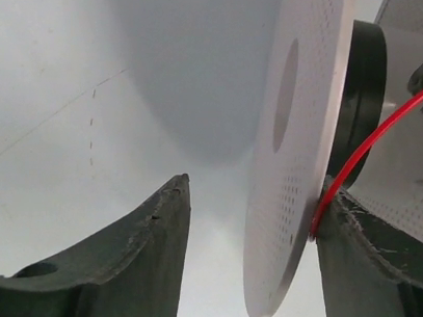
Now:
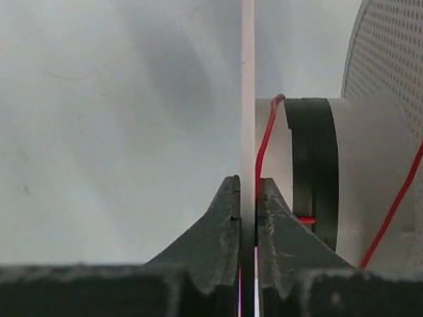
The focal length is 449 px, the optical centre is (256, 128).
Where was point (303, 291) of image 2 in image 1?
on the gripper
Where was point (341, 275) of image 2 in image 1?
on the gripper
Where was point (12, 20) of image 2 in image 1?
out of view
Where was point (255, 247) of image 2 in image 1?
on the gripper
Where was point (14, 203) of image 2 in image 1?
out of view
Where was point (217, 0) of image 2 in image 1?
[123, 72]
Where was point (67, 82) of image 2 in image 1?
out of view
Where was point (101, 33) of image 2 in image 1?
out of view
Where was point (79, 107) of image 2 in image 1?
out of view
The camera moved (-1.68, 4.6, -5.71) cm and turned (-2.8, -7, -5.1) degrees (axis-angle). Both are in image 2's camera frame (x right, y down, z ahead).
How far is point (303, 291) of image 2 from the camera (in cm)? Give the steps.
In image 1: it moves with the camera, so can't triangulate
Depth ≈ 3.4 cm
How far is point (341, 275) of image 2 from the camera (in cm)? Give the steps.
In image 1: it moves with the camera, so can't triangulate
Depth ≈ 3.4 cm
